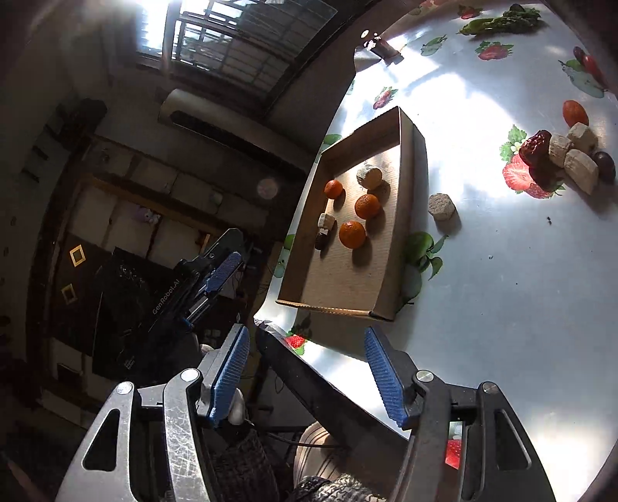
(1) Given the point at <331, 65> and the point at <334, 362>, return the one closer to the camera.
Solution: the point at <334, 362>
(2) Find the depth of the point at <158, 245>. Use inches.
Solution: 71.7 inches
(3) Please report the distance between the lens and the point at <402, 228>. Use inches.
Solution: 8.9 inches
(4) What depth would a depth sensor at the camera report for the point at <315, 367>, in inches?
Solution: 11.2 inches
